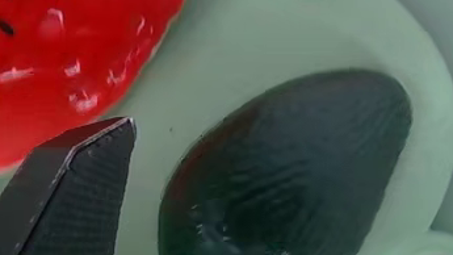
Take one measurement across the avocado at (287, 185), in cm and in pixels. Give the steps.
Actual span ≈ 5.6 cm
Opposite edges: (193, 146), (372, 221)
Apparent span = √((372 − 193)² + (221 − 146)²) = 194 px
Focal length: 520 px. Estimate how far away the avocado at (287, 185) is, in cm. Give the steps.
Distance from the camera = focal length × actual span ÷ apparent span = 520 × 5.6 ÷ 194 = 15.0 cm
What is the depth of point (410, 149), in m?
0.186
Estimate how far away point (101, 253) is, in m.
0.082
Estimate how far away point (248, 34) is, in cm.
21.0
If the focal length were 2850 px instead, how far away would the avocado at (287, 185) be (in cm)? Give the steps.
Distance from the camera = focal length × actual span ÷ apparent span = 2850 × 5.6 ÷ 194 = 82.3 cm
